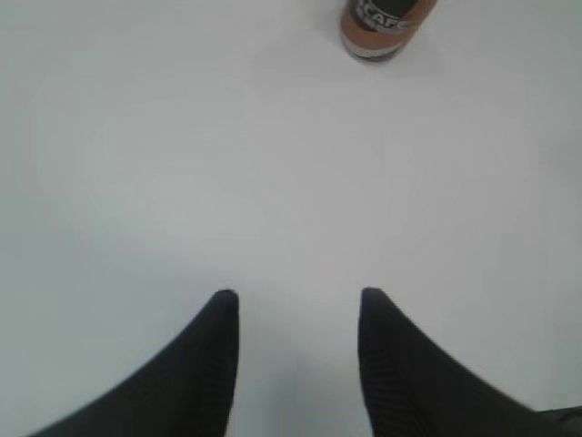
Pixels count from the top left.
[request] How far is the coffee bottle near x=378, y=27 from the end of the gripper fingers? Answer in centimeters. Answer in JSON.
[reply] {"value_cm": 26.5}
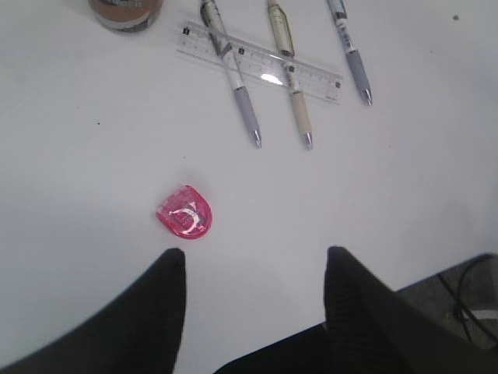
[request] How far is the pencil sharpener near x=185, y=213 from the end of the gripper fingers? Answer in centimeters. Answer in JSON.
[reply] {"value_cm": 19.3}
